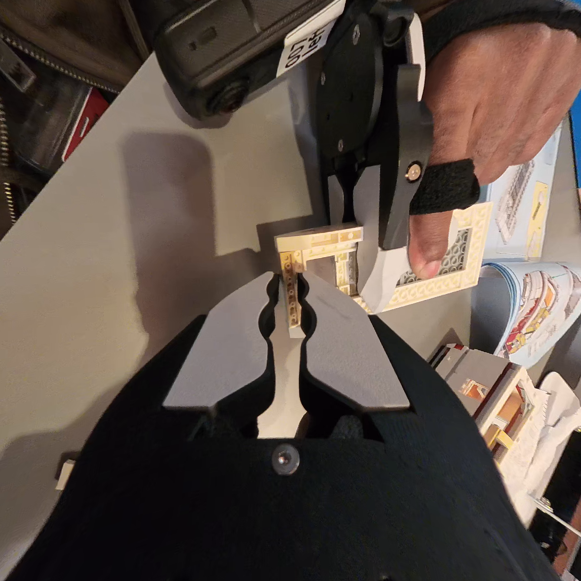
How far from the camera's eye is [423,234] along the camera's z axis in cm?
12.7

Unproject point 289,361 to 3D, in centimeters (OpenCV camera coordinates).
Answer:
(-0.1, 5.8, 19.8)

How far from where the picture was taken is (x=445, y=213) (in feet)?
0.40

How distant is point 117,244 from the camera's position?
0.14 m

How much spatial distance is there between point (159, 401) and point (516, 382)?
0.27 metres

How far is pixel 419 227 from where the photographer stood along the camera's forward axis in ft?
0.42

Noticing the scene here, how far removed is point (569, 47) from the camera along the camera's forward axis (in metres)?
0.10

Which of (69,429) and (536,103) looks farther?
(69,429)

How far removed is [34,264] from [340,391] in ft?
0.55

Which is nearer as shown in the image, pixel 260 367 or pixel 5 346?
pixel 260 367

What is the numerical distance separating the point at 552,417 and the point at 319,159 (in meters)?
0.53

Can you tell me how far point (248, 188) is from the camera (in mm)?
168

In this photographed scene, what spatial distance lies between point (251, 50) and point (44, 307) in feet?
0.54

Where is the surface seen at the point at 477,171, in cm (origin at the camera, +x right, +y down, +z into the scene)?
(10.1, -6.4, 13.2)

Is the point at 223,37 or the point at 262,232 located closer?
the point at 223,37

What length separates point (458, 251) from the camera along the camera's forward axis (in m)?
0.17

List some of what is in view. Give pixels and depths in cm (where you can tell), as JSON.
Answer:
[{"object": "grey table", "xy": [157, 220], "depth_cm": 15.0}, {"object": "partly built model", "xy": [490, 396], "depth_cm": 20.7}, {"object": "open instruction booklet", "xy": [534, 308], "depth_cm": 24.9}, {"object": "small white brick", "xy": [64, 474]}]

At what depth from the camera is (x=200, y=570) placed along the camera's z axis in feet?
0.12
